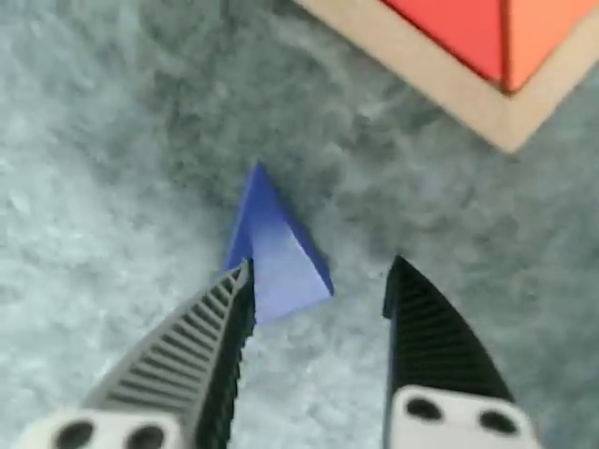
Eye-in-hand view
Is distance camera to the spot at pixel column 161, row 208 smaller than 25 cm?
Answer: Yes.
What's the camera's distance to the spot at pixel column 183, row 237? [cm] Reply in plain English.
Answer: The spot at pixel column 183, row 237 sits about 12.5 cm away.
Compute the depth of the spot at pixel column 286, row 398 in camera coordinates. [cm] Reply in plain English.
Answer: That's 14.8 cm.
